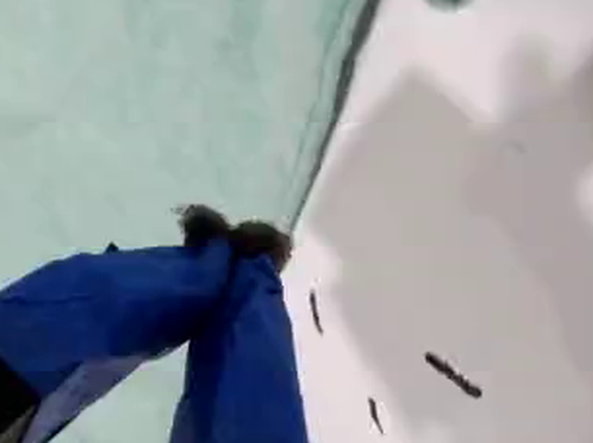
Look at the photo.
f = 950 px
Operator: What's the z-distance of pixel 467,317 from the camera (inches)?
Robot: 8 inches.
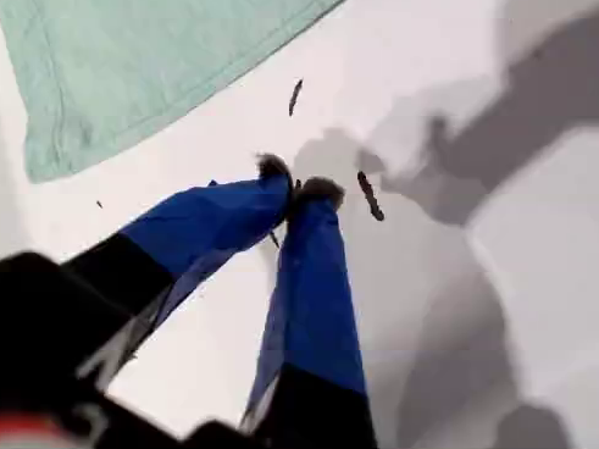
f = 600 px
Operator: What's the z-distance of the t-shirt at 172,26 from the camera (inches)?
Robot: 8 inches.
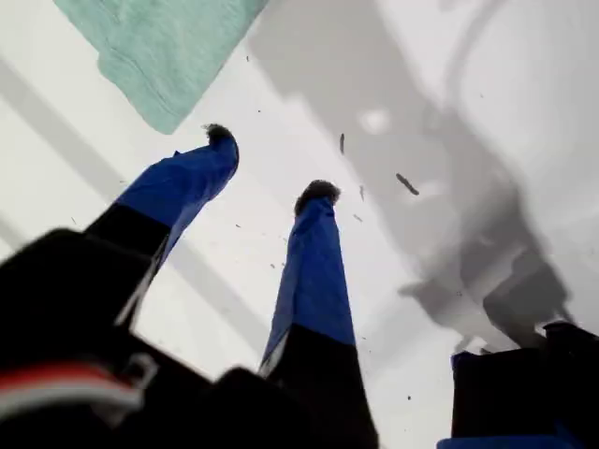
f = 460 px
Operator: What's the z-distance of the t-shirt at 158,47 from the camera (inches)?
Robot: 9 inches.
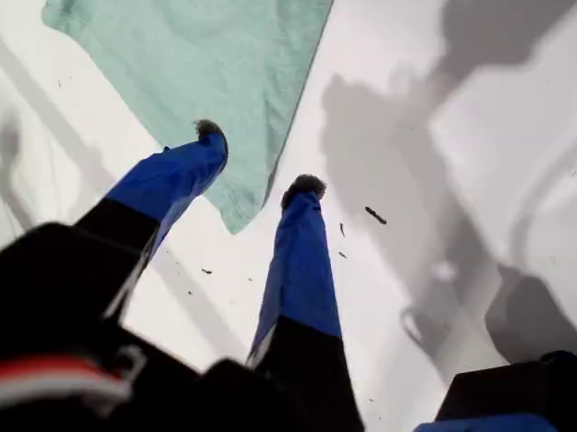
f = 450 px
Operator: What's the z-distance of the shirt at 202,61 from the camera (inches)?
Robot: 12 inches.
